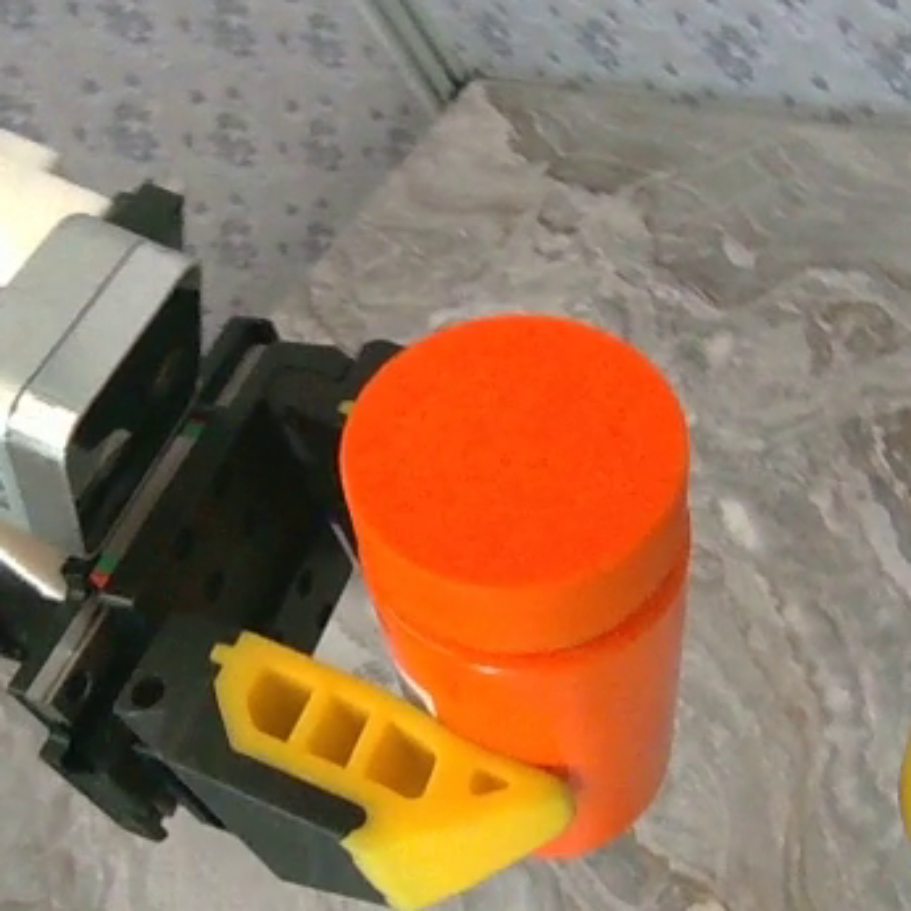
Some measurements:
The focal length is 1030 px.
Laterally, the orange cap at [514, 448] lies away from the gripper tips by 1.6 centimetres to the right.
